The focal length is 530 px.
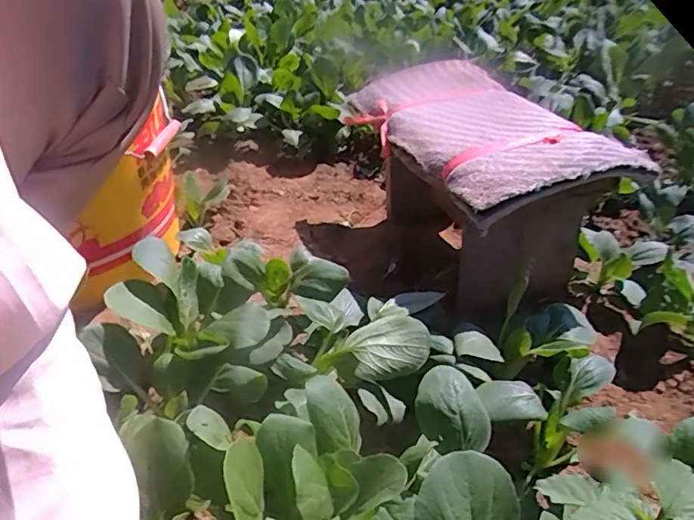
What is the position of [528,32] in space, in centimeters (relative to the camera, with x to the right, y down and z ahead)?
(47.3, -59.4, 138.2)

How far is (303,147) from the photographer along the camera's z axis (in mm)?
919

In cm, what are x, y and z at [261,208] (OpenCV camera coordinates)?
(-12.8, -7.8, 79.3)

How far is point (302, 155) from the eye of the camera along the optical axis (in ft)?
3.055

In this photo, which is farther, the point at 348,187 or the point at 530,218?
the point at 348,187

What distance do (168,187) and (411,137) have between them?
299 millimetres

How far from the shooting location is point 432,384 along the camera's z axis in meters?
0.378

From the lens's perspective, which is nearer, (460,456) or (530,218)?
(460,456)

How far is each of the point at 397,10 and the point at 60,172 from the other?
1190mm

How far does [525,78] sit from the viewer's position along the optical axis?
1157 mm

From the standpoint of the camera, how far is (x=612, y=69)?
3.658ft

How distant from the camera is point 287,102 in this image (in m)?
0.899

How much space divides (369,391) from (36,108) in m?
0.316

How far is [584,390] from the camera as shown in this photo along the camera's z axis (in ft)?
1.467

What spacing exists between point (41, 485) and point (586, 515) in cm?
27.6

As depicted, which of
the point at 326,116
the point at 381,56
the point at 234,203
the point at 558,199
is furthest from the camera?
the point at 381,56

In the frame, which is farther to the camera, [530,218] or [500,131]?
[500,131]

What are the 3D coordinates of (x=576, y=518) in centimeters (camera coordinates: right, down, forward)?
(12.4, 14.0, 28.6)

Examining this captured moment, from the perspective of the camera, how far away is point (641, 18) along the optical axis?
5.340 feet

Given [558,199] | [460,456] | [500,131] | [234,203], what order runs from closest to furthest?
[460,456] < [558,199] < [500,131] < [234,203]

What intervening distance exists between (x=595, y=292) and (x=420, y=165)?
282 mm

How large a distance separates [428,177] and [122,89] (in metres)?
0.340

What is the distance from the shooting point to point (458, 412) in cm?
36.5
